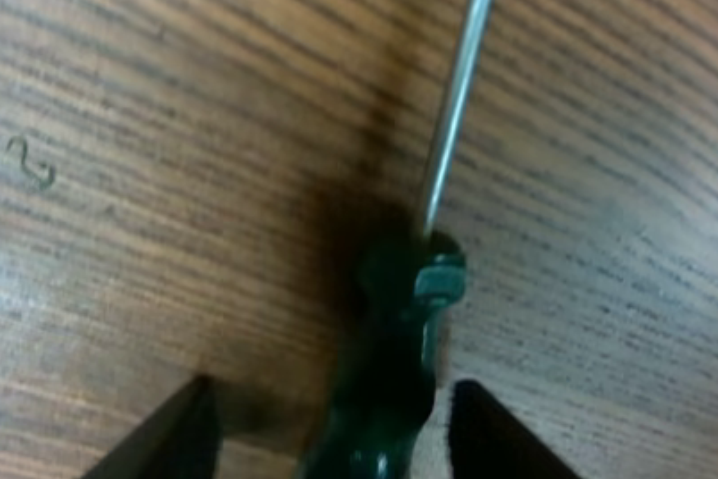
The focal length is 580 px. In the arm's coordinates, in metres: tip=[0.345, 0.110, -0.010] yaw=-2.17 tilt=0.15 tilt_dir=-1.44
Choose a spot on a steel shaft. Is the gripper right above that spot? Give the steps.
Steel shaft: at (467, 58)
Going straight down, the gripper lands at: (333, 407)
Error right in the image ≈ 0.019 m
Error up in the image ≈ 0.056 m
Image right, in the arm's axes = (cos(yaw), sin(yaw)) = (cos(-2.17), sin(-2.17)) = (-0.564, -0.826)
Image up, in the arm's axes = (-sin(yaw), cos(yaw)) = (0.826, -0.564)
Move = error right * image right + error up * image up = 0.019 * (-0.564, -0.826) + 0.056 * (0.826, -0.564) = (0.036, -0.047) m
Target = tip + move = (0.345, 0.110) + (0.036, -0.047) = (0.381, 0.063) m
Distance to move = sqrt(0.036^2 + (-0.047)^2) = 0.059 m
Lined up (within 0.02 m)? 0.059 >= 0.02, so no
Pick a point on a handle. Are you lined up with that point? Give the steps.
Handle: at (384, 397)
Going straight down, the gripper lands at: (333, 407)
Error right in the image ≈ 0.007 m
Error up in the image ≈ 0.010 m
Image right, in the arm's axes = (cos(yaw), sin(yaw)) = (cos(-2.17), sin(-2.17)) = (-0.564, -0.826)
Image up, in the arm's axes = (-sin(yaw), cos(yaw)) = (0.826, -0.564)
Move = error right * image right + error up * image up = 0.007 * (-0.564, -0.826) + 0.010 * (0.826, -0.564) = (0.004, -0.011) m
Target = tip + move = (0.345, 0.110) + (0.004, -0.011) = (0.349, 0.099) m
Distance to move = sqrt(0.004^2 + (-0.011)^2) = 0.012 m
Lined up (within 0.02 m)? 0.012 < 0.02, so yes
